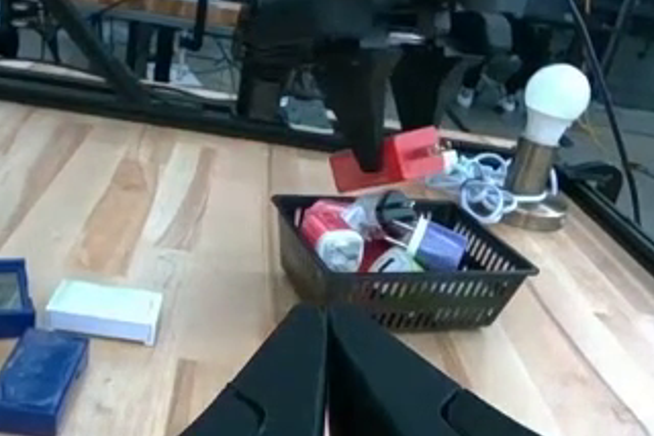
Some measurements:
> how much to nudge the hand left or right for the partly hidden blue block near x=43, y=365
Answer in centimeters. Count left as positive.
+12.5
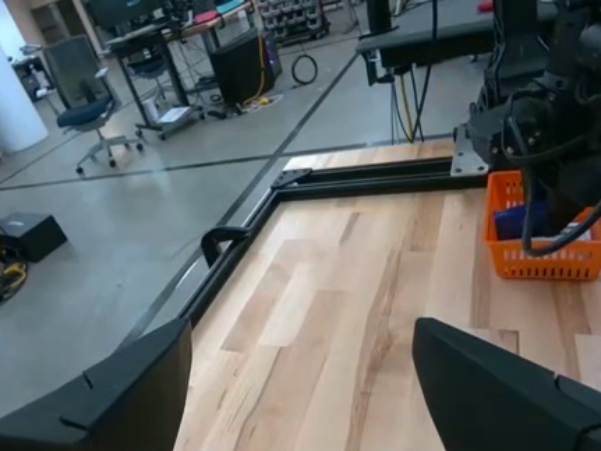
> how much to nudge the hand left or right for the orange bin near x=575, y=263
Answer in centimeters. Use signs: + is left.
-29.1
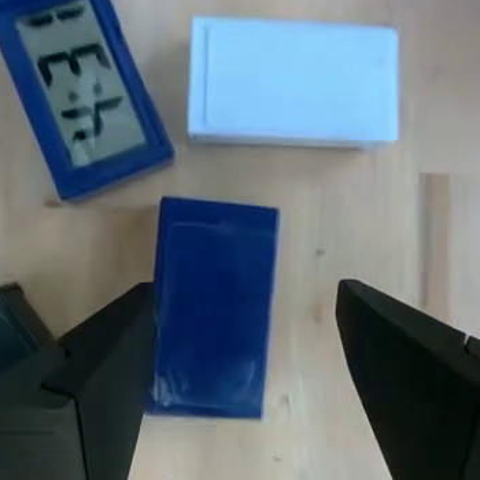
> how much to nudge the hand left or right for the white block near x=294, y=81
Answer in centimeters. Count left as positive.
-1.2
